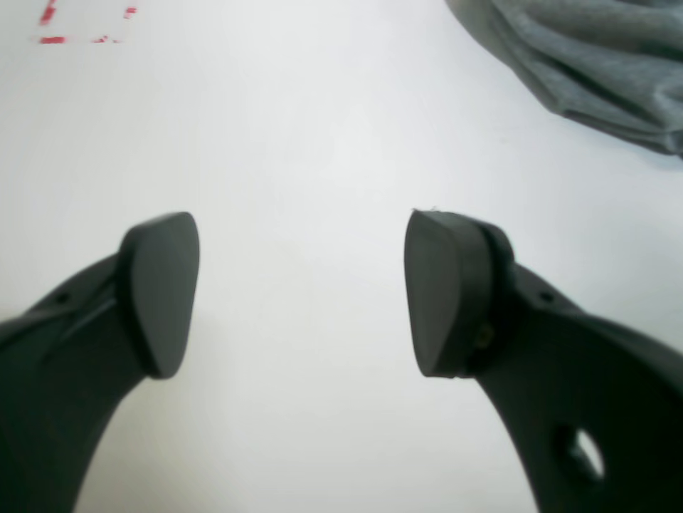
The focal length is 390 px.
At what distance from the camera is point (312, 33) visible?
0.295 meters

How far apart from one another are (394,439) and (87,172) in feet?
0.805

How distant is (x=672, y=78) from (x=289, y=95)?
0.712 feet

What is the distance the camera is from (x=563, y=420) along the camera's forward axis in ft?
0.222

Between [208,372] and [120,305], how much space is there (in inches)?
4.83

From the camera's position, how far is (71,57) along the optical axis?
0.296m

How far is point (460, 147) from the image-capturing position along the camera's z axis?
24.0 cm

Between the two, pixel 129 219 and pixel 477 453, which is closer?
pixel 477 453

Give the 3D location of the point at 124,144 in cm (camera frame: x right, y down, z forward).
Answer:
(-14.9, -7.6, 25.3)

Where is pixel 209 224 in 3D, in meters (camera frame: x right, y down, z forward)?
(-0.078, -0.019, 0.223)

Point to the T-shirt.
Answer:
[632,70]

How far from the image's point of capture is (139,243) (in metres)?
0.078

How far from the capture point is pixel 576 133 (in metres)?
0.240

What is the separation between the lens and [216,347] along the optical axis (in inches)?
7.47

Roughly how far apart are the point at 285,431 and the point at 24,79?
336mm

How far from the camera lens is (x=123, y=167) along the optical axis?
0.802ft
